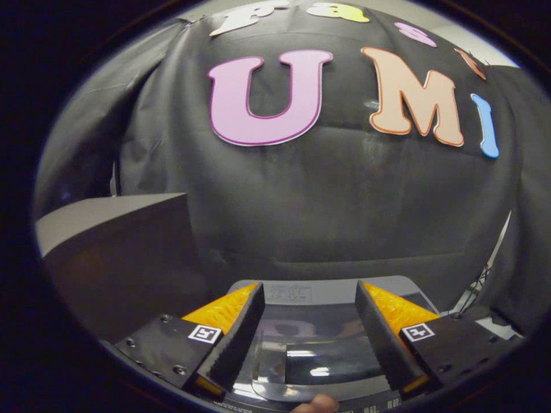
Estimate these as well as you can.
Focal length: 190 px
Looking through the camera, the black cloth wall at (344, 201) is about 40 cm away.
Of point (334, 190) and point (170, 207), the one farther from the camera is point (334, 190).
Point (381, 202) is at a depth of 38 cm.
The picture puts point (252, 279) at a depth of 50 cm.
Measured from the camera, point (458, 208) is 34 cm away.
